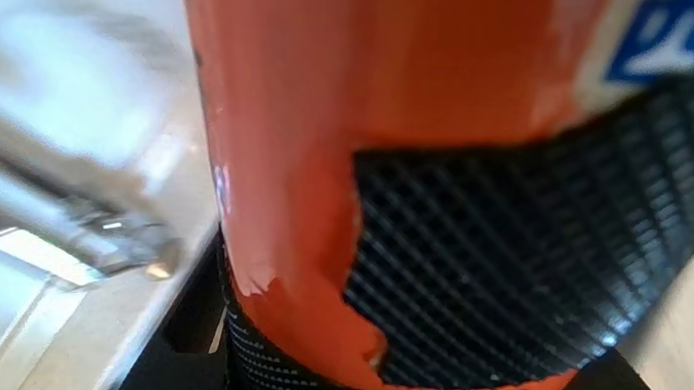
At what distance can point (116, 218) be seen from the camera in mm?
437

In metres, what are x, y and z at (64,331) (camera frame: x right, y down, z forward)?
(-0.320, 0.153, 0.528)

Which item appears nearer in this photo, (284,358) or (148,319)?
(284,358)

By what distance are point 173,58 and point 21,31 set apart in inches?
6.08

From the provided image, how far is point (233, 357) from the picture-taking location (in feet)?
0.27

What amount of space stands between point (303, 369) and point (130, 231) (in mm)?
420

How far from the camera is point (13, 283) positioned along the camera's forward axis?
0.48 metres

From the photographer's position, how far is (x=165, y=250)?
447 millimetres

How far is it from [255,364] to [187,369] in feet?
0.05

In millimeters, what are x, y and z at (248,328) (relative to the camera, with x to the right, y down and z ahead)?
(-15, 20, 71)

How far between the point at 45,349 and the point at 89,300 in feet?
0.24

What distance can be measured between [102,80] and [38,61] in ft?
0.20

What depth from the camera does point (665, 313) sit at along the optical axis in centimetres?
36.9

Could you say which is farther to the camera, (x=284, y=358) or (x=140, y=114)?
(x=140, y=114)

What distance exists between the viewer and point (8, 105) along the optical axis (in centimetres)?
42.1

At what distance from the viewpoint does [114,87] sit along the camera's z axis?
49.4 cm

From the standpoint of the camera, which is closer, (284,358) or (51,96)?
(284,358)

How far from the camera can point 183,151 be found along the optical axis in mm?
583

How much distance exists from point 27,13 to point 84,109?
9.6 cm

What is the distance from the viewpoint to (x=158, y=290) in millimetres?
516

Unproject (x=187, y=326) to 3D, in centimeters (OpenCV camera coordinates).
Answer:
(-2.9, 2.4, 8.8)
